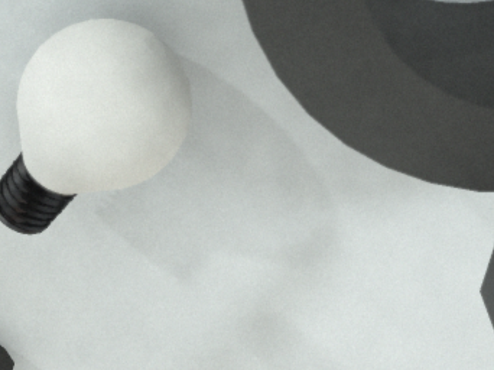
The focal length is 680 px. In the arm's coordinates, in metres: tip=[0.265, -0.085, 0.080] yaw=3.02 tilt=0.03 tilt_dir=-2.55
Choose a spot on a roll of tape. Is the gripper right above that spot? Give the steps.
Roll of tape: pixel (449, 68)
Spot straight below the gripper: (227, 113)
Error right in the picture ~ 0.042 m
Error up in the picture ~ 0.035 m
Picture right, in the arm's axes = (cos(yaw), sin(yaw)) = (cos(3.02), sin(3.02)) = (-0.993, 0.121)
Picture up, in the arm's axes = (-sin(yaw), cos(yaw)) = (-0.121, -0.993)
Move = error right * picture right + error up * picture up = 0.042 * (-0.993, 0.121) + 0.035 * (-0.121, -0.993) = (-0.046, -0.030) m
New position = tip + move = (0.265, -0.085) + (-0.046, -0.030) = (0.219, -0.115) m
Distance to move = sqrt((-0.046)**2 + (-0.030)**2) = 0.055 m
Lined up (within 0.02 m)? 0.055 >= 0.02, so no
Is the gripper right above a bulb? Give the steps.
Bulb: pixel (91, 119)
Spot straight below the gripper: (227, 113)
Error right in the picture ~ -0.028 m
Error up in the picture ~ 0.023 m
Picture right, in the arm's axes = (cos(yaw), sin(yaw)) = (cos(3.02), sin(3.02)) = (-0.993, 0.121)
Picture up, in the arm's axes = (-sin(yaw), cos(yaw)) = (-0.121, -0.993)
Move = error right * picture right + error up * picture up = -0.028 * (-0.993, 0.121) + 0.023 * (-0.121, -0.993) = (0.025, -0.026) m
New position = tip + move = (0.265, -0.085) + (0.025, -0.026) = (0.290, -0.111) m
Distance to move = sqrt(0.025**2 + (-0.026)**2) = 0.036 m
Lined up (within 0.02 m)? 0.036 >= 0.02, so no
